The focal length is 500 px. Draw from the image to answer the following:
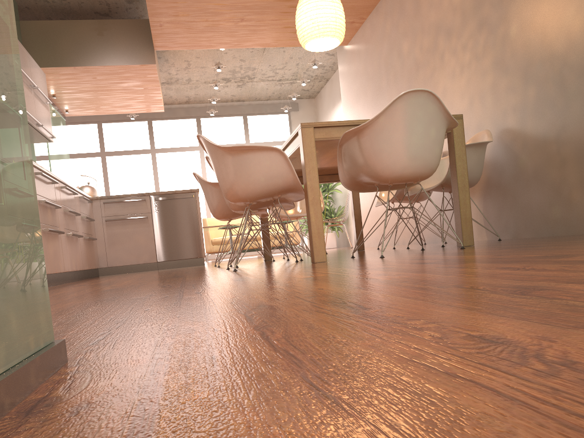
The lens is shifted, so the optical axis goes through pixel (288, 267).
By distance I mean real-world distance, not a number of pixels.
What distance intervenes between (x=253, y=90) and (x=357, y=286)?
995 cm

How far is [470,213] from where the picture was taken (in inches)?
122

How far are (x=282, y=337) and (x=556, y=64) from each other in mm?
3434

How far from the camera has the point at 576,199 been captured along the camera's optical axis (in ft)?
10.5

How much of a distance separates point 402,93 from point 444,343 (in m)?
2.39

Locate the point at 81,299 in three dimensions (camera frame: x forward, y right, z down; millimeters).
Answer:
(1761, -723, 109)

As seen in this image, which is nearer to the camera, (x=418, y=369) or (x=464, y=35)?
(x=418, y=369)

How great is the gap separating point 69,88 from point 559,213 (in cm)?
645

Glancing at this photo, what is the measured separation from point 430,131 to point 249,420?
8.82 ft

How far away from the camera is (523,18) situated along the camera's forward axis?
11.4 feet

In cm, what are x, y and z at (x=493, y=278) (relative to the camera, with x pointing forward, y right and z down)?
(104, 42, 2)

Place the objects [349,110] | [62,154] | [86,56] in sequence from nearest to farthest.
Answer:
[86,56] < [349,110] < [62,154]

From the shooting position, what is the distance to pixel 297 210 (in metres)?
5.65

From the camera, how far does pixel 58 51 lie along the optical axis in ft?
20.4

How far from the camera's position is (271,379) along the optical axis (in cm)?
41

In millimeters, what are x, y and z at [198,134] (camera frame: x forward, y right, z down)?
(3065, -545, -810)

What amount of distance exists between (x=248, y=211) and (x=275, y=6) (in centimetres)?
360

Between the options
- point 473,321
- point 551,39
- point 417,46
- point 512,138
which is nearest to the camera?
point 473,321

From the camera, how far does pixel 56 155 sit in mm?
7379

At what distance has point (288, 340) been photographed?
577mm

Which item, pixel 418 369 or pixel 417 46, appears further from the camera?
pixel 417 46

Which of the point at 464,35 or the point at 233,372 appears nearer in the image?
the point at 233,372

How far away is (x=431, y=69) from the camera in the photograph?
15.7 ft
